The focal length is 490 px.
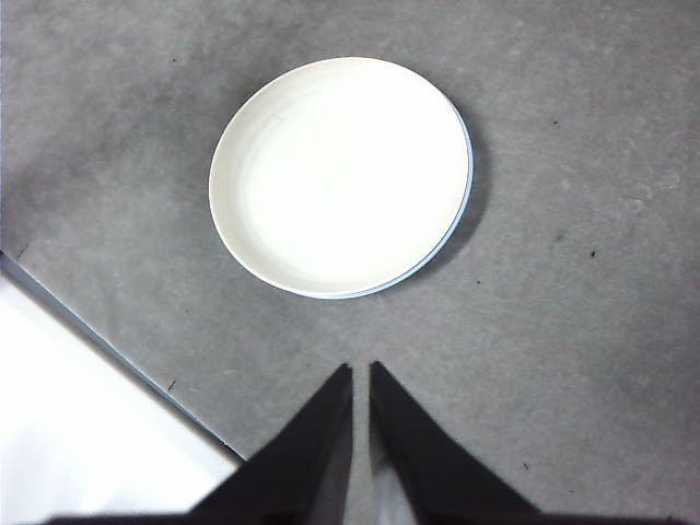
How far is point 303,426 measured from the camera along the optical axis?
0.293ft

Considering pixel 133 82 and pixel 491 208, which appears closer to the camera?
pixel 491 208

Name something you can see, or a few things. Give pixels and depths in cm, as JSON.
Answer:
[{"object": "blue plate", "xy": [469, 181], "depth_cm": 35.5}, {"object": "white plate", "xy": [340, 176], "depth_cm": 40.6}]

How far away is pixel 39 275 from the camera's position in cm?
46.1

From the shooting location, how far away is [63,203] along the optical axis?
482 millimetres

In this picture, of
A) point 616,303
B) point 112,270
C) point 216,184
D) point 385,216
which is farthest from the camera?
point 112,270

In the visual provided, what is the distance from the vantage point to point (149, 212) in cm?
45.4

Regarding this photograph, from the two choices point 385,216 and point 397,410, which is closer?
point 397,410

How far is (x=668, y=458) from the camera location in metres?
0.295

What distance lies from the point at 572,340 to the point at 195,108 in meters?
0.391

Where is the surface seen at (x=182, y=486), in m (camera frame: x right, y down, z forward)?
(-0.130, 0.166, 0.364)

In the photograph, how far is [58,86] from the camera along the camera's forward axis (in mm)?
538

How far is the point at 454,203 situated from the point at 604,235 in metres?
0.104

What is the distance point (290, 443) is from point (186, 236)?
1.257 feet

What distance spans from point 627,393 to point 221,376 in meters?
0.286

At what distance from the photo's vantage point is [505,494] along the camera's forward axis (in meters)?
0.070

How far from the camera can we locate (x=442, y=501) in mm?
68

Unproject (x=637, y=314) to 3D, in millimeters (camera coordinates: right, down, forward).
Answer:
(181, 35, 323)
